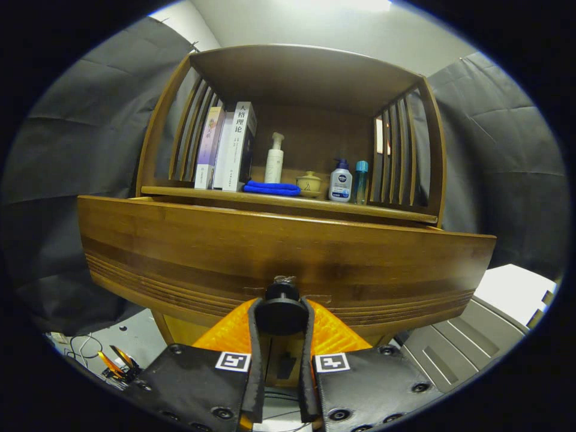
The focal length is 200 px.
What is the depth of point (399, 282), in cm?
17.4
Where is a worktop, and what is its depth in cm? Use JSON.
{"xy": [186, 192], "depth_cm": 27.5}
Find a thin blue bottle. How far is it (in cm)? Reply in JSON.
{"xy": [360, 182], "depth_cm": 52.2}
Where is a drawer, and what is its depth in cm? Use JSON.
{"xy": [198, 252], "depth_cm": 16.8}
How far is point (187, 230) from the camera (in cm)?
16.4
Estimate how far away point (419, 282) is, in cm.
17.5
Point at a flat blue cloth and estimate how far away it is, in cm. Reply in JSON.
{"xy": [272, 188], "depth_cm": 45.1}
